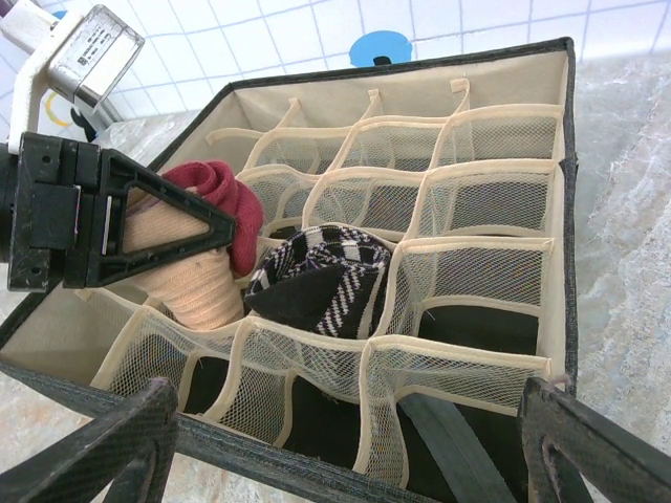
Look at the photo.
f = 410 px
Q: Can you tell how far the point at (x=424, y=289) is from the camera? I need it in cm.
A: 25.0 centimetres
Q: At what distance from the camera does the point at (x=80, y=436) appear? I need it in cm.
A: 6.7 centimetres
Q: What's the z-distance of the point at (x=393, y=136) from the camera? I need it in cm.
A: 33.6 centimetres
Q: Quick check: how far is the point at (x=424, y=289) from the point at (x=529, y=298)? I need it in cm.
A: 6.0 centimetres
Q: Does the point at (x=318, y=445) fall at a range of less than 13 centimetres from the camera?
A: No
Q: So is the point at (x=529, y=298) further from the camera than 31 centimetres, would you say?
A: No
